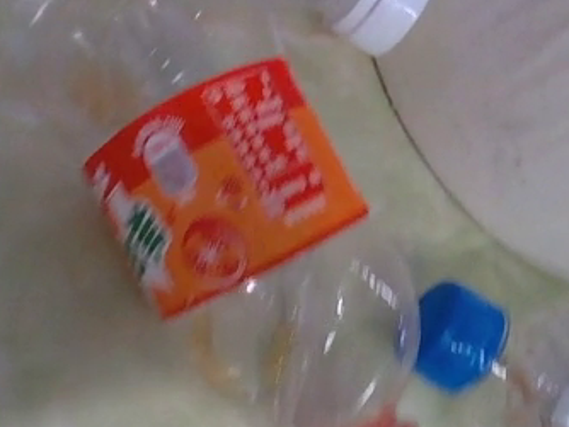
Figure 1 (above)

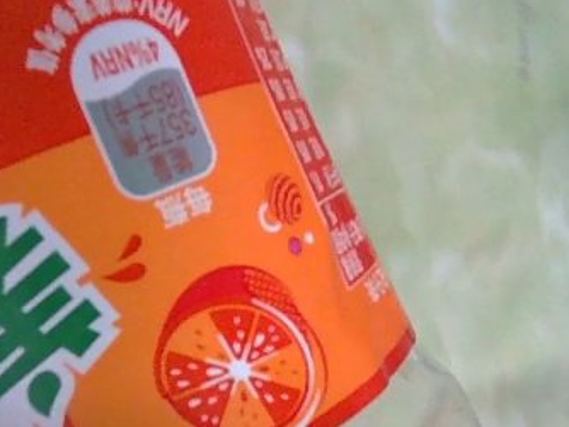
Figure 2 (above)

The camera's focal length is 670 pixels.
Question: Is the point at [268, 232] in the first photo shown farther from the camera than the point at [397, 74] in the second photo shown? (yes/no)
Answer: no

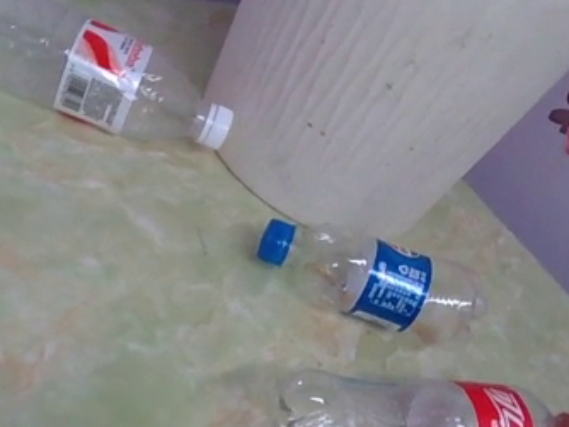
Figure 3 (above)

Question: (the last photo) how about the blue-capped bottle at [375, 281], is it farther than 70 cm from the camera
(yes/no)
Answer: no

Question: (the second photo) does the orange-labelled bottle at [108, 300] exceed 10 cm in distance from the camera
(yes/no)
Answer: no

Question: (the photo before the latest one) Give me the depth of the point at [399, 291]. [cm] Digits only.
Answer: 17.2

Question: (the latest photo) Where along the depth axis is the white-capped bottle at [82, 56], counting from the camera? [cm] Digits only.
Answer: 44.8

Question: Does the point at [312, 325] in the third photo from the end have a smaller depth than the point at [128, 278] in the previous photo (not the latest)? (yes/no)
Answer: no

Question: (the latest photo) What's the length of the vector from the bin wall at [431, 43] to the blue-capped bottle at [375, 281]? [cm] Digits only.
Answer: 15.2

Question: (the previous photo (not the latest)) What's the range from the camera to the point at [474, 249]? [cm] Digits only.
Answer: 18.6

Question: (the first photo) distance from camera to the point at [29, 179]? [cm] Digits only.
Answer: 17.5

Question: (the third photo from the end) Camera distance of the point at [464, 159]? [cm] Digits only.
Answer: 23.5

